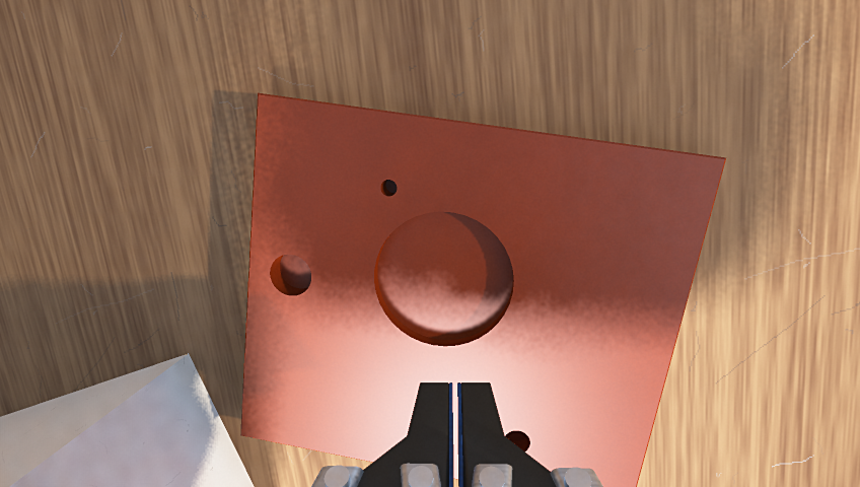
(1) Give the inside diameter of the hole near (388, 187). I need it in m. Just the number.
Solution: 0.005
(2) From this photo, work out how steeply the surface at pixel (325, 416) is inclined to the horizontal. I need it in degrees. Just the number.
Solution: 0
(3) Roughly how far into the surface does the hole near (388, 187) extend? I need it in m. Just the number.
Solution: 0.007
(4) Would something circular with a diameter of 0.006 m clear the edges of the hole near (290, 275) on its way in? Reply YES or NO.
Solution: YES
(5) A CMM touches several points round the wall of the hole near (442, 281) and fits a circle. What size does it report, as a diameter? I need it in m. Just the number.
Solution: 0.041
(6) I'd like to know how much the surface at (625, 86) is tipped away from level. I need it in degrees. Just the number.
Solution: 0
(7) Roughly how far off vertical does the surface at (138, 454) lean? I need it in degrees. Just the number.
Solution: 0
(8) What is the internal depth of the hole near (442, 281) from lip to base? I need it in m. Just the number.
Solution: 0.005
